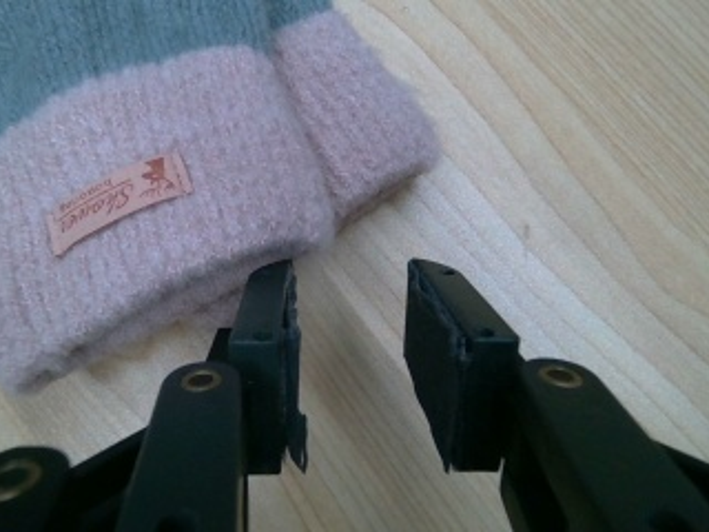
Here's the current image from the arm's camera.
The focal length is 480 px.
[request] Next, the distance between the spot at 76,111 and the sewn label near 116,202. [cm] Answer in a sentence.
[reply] The real-world distance between the spot at 76,111 and the sewn label near 116,202 is approximately 2.7 cm.
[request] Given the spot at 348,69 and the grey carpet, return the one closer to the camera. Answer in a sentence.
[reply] I can't find the grey carpet in this picture.
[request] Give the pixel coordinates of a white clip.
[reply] I can't answer that: there isn't a white clip in the photo.
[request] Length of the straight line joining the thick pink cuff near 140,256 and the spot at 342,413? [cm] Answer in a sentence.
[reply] Taking depth into account, the thick pink cuff near 140,256 and the spot at 342,413 are 6.3 cm apart.
